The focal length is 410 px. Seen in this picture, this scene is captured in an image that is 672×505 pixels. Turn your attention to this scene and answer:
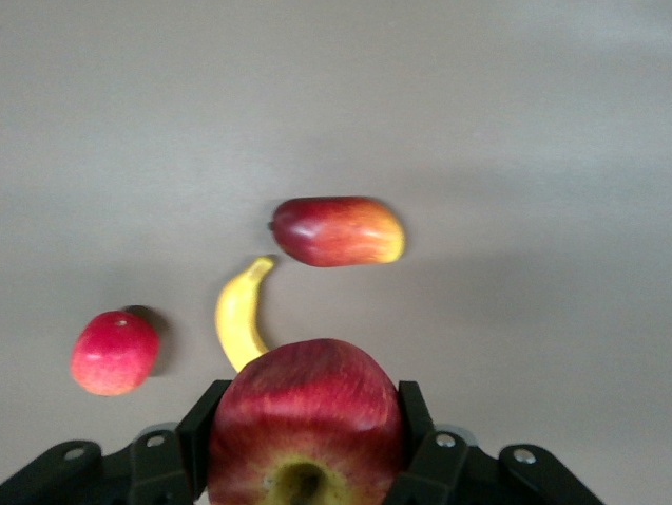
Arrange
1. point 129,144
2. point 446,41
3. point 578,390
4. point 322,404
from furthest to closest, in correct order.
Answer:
point 578,390 > point 129,144 > point 446,41 > point 322,404

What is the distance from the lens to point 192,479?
11.8cm

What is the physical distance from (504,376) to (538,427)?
73mm

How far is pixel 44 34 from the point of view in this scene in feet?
1.267

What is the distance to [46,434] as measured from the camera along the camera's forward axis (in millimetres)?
464

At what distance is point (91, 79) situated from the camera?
39.2cm

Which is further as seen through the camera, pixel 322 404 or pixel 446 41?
pixel 446 41

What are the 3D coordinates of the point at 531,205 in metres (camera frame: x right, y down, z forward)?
(0.191, -0.046, 0.398)

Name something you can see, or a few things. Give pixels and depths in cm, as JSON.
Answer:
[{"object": "pinkish-red round fruit", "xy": [115, 352], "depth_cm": 37.5}, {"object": "apple", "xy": [304, 395], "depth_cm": 12.3}]

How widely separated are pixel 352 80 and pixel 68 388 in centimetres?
44.8

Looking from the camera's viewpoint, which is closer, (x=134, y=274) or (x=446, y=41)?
(x=446, y=41)

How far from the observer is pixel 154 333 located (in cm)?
41.6

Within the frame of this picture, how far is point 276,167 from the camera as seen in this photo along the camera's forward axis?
0.401 m

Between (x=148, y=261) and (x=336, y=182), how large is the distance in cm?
21.0

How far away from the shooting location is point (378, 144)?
393 mm

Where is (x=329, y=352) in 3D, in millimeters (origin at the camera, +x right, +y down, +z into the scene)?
(-2, 35, 143)

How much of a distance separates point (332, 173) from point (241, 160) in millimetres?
91

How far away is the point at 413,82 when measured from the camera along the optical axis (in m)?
0.382
